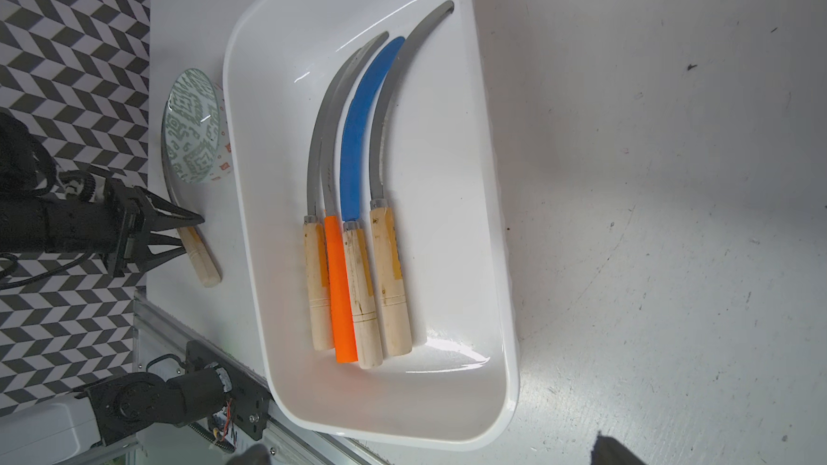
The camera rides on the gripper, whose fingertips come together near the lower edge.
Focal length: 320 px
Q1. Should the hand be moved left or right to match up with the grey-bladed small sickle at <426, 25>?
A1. In this image, the grey-bladed small sickle at <426, 25> sits on the gripper's right.

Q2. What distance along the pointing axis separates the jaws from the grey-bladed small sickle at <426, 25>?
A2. The forward distance from the fingertips along the gripper's axis to the grey-bladed small sickle at <426, 25> is 25.5 centimeters.

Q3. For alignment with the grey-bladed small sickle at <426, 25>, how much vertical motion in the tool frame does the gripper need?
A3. Aligning the fingers with the grey-bladed small sickle at <426, 25>, as seen in the wrist camera, takes a vertical move of 14.2 centimeters up.

